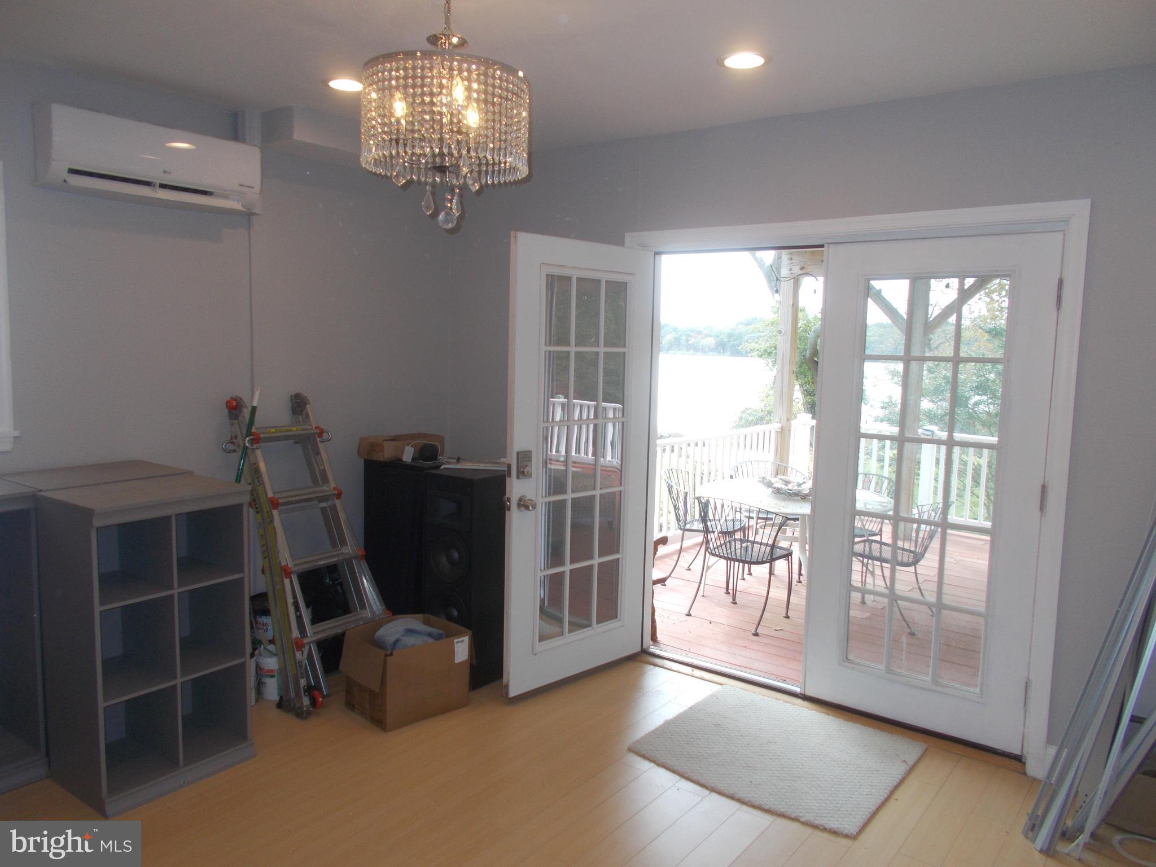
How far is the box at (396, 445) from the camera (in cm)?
449.6
